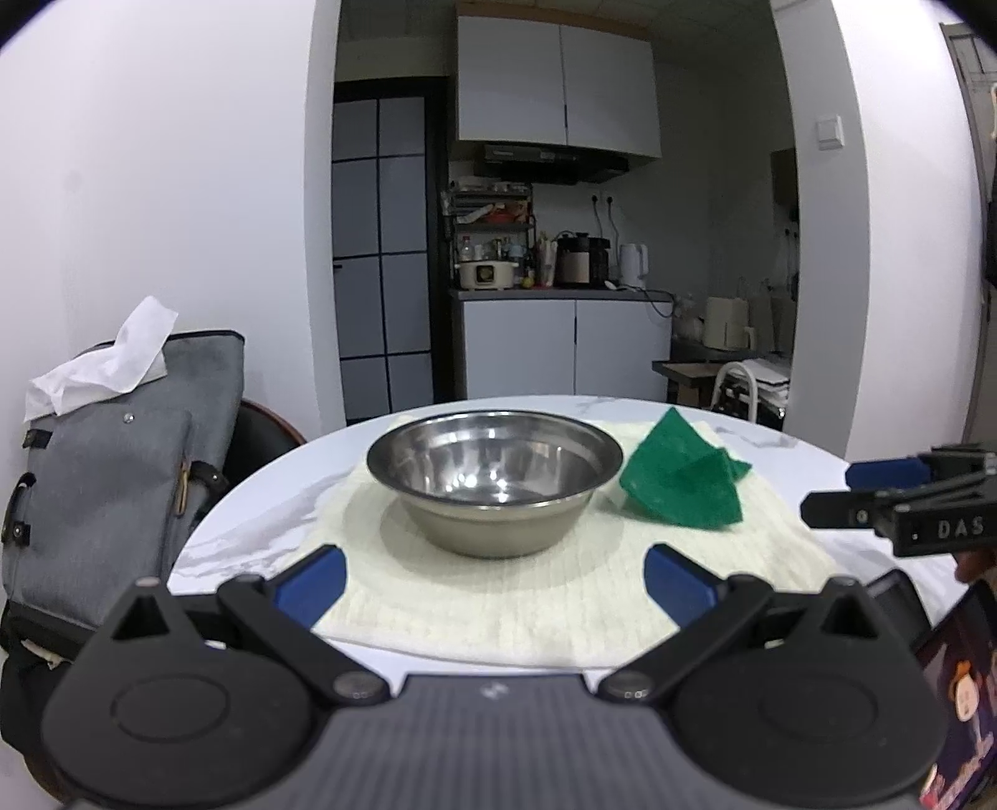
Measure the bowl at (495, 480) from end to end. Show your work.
Actual size ≈ 11.5 cm
Opposite edges: (381, 484), (604, 484)
Size in pixels = 604 − 381 = 223 px
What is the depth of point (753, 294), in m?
2.064
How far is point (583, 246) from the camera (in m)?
2.065
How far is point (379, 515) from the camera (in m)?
0.297
